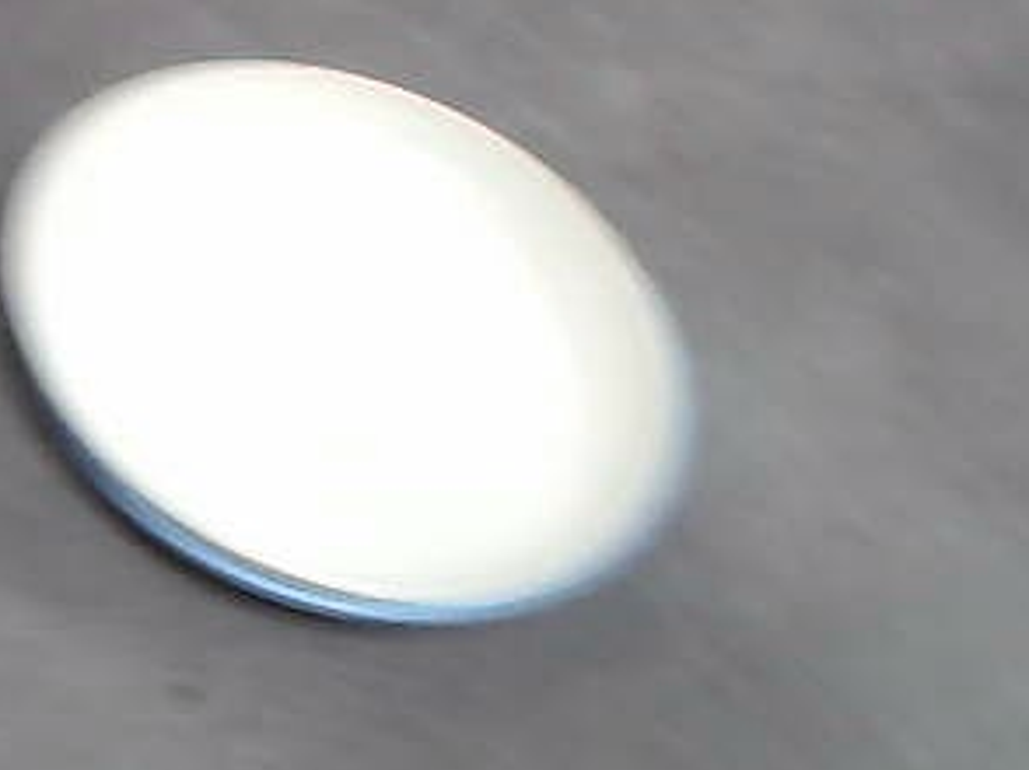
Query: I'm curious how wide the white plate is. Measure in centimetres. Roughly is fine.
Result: approximately 21 centimetres
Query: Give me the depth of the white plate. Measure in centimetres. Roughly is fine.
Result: approximately 50 centimetres
